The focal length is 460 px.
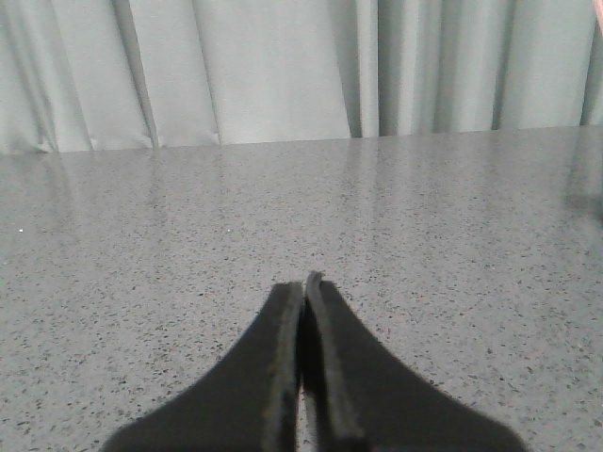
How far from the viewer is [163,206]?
0.454 metres

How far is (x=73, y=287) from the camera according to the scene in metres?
0.317

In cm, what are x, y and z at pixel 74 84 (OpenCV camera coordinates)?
(-30.9, -16.4, 63.2)

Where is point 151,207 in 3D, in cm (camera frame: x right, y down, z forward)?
(-14.8, 0.2, 45.2)

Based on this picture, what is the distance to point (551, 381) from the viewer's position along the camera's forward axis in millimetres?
218

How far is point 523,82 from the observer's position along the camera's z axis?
708 millimetres

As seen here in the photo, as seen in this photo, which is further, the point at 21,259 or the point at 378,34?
the point at 378,34

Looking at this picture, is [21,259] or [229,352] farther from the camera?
[21,259]

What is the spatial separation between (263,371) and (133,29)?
630 mm

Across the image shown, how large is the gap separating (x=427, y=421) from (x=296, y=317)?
4.4 centimetres

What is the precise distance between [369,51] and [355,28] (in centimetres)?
3.7

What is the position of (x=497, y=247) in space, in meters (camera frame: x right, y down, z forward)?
(0.146, 0.031, 0.347)

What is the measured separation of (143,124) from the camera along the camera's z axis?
0.661 m

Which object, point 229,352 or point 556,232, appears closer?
point 229,352

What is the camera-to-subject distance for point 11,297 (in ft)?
1.011

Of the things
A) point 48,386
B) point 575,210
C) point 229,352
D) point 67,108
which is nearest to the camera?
point 229,352

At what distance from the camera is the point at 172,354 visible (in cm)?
24.7

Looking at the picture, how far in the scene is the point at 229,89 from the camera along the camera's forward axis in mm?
664

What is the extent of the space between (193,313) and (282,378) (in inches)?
8.64

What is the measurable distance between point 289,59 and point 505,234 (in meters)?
0.399

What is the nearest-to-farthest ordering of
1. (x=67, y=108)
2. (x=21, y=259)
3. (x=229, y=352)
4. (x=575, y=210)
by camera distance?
(x=229, y=352) < (x=21, y=259) < (x=575, y=210) < (x=67, y=108)

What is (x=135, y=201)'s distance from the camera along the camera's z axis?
1.546ft

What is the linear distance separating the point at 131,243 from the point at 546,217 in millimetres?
348
